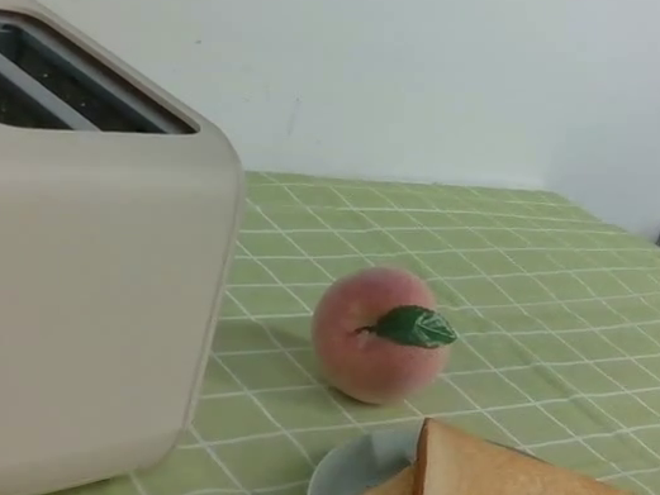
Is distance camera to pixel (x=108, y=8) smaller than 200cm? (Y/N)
Y.
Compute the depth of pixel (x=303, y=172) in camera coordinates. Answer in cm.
100.4cm.
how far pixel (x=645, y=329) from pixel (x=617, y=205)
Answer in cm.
45.1cm.
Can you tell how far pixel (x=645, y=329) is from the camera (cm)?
89.8cm.
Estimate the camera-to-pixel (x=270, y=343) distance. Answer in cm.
68.8cm.
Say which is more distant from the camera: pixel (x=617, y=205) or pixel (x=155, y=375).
Pixel (x=617, y=205).
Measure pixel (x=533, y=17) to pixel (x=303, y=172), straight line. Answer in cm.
27.7cm.
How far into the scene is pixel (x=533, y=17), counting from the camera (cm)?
107.7cm.
